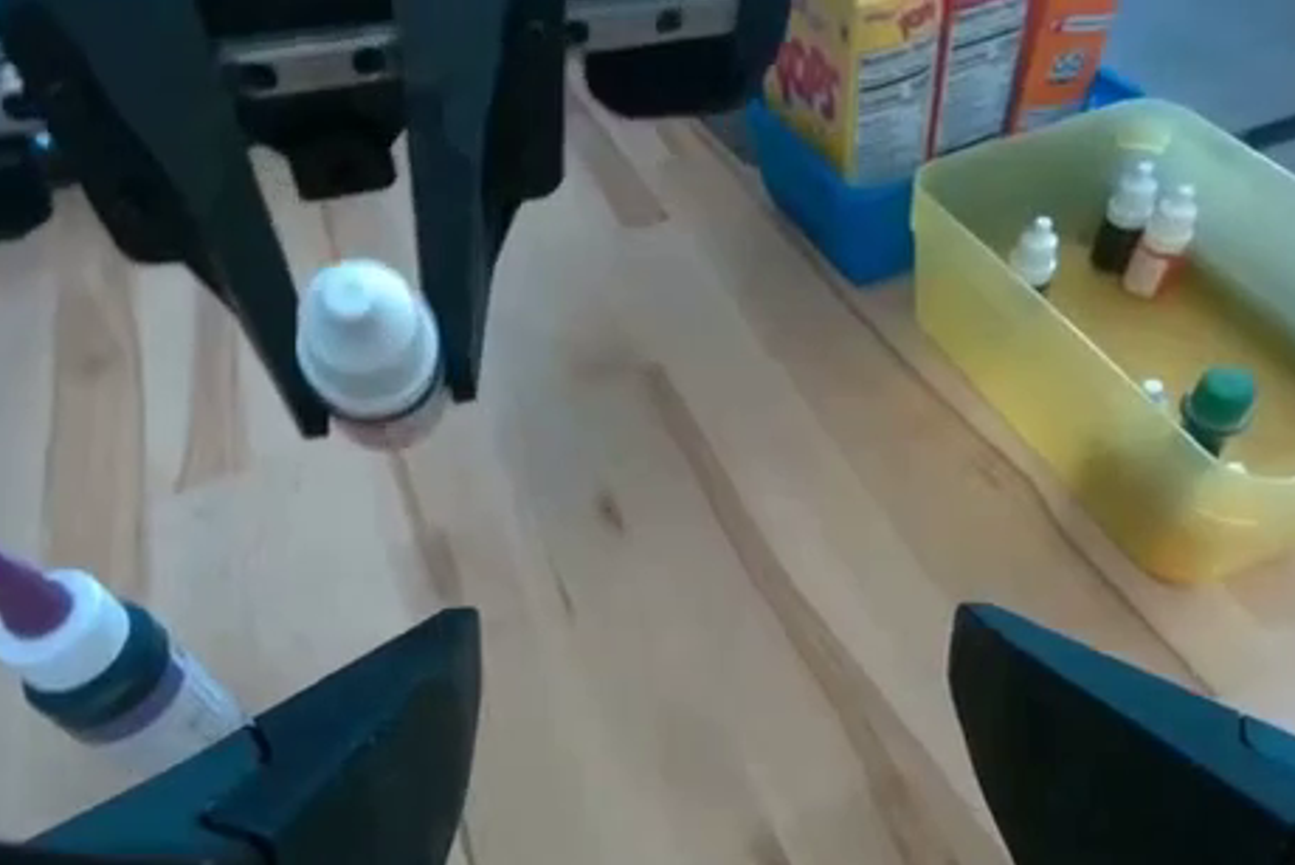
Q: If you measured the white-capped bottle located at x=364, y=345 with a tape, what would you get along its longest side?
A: 2.5 centimetres
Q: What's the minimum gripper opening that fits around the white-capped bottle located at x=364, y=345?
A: 1.7 centimetres
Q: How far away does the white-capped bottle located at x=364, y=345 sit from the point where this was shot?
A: 10.9 centimetres
